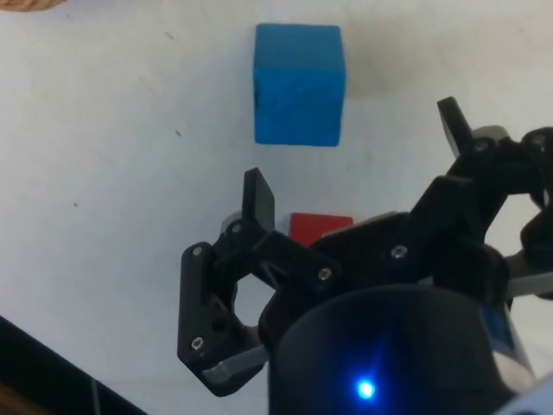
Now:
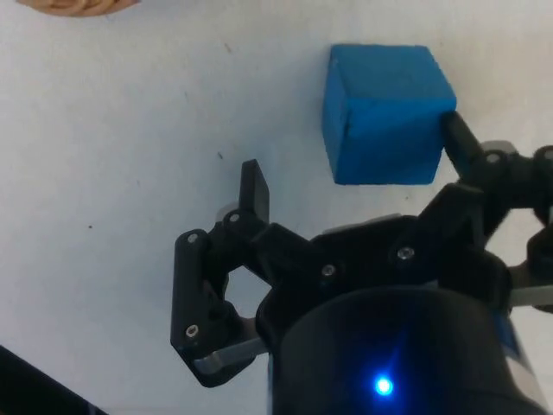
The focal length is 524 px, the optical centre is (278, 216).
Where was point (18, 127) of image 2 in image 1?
[5, 115]
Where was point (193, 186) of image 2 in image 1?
[158, 162]
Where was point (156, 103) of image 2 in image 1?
[116, 88]
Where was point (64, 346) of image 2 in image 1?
[65, 320]
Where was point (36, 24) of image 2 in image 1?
[11, 25]
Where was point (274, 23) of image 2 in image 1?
[205, 13]
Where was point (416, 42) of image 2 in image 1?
[329, 22]
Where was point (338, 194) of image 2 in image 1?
[286, 165]
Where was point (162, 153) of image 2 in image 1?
[127, 133]
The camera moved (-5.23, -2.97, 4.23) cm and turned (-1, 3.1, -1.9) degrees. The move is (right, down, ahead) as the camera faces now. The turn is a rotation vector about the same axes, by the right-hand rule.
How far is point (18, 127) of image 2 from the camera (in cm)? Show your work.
In image 1: (5, 115)
Lens distortion: small
Without the rotation = (5, 115) rotated by (1, -3.1, 1.9) degrees = (-29, 92)
Shift in x = -29 - 18 = -47 px
Pixels from centre = -29 - 278 = -307 px
Depth = (focal length * move right - pixels from centre * move ahead) / shift = (524 * (-5.23) - (-307) * 4.23) / (-47) = (-2740.52 - (-1298.61)) / (-47) = -1441.91 / (-47) = 30.7 cm
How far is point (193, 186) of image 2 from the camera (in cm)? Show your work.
In image 1: (158, 162)
Lens distortion: small
Without the rotation = (158, 162) rotated by (1, -3.1, 1.9) degrees = (130, 147)
Shift in x = 130 - 193 = -63 px
Pixels from centre = 130 - 278 = -148 px
Depth = (focal length * move right - pixels from centre * move ahead) / shift = (524 * (-5.23) - (-148) * 4.23) / (-63) = (-2740.52 - (-626.04)) / (-63) = -2114.48 / (-63) = 33.6 cm
